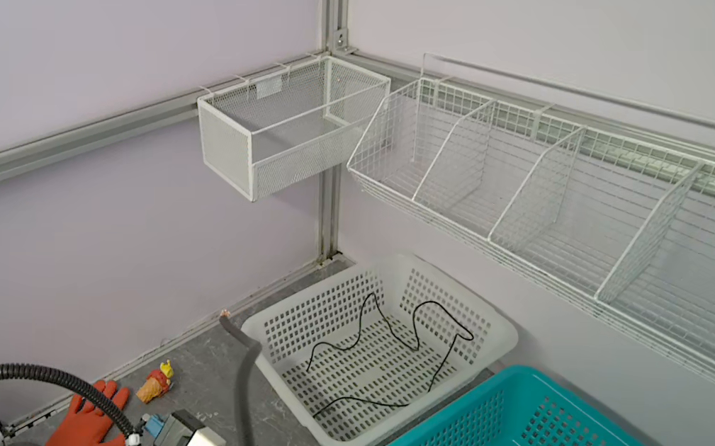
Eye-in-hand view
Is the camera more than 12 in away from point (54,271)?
yes

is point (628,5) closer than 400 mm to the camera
no

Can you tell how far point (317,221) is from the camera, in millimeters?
1048 mm

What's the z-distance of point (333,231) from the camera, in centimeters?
106.8 cm

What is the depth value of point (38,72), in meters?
0.552 m

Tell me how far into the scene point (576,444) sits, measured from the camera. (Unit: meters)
0.664 m

